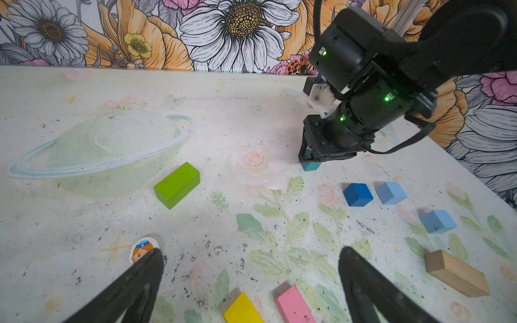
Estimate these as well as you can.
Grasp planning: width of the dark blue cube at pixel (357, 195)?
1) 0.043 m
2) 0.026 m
1)

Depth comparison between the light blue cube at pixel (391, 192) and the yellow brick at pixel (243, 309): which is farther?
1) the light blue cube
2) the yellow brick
1)

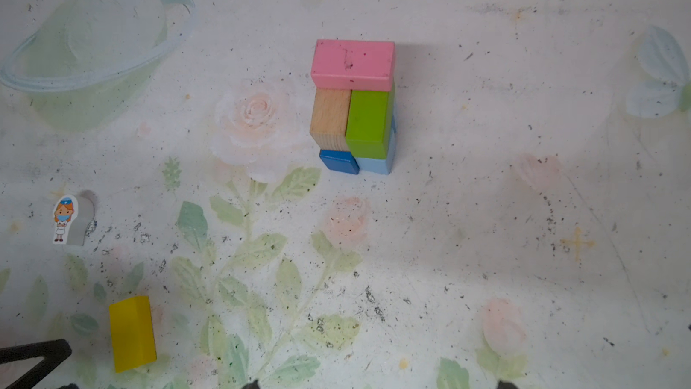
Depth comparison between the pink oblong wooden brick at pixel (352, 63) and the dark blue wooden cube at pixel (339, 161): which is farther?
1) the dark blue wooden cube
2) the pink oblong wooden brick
1)

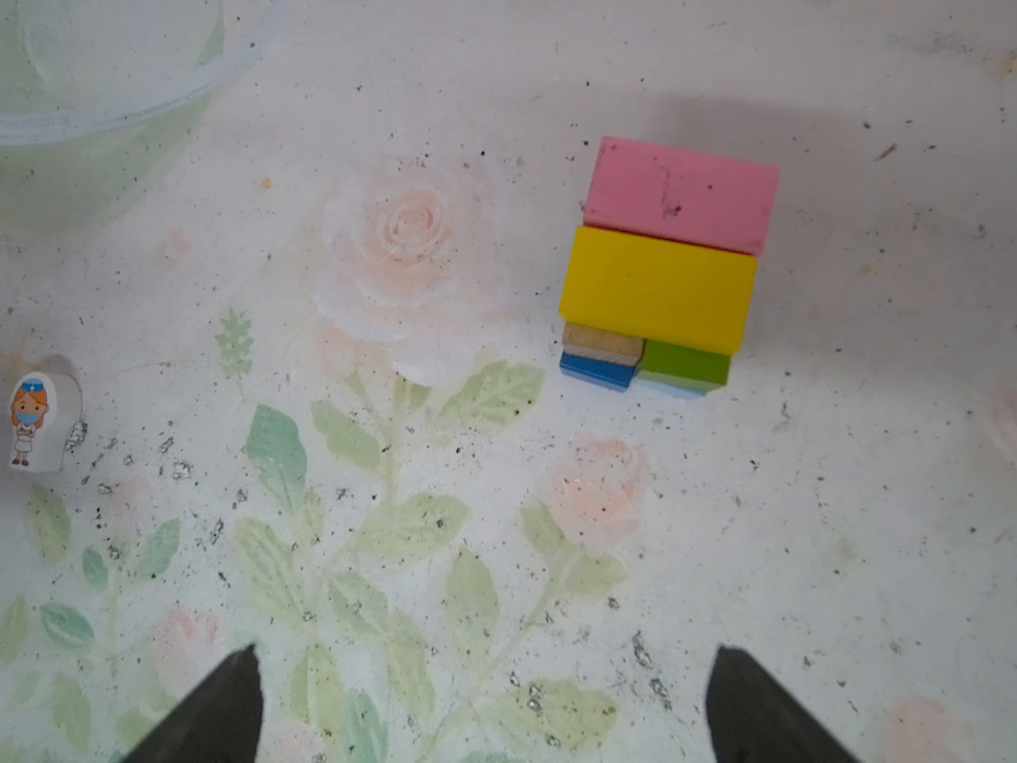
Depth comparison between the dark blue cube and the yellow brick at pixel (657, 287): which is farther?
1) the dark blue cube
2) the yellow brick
1)

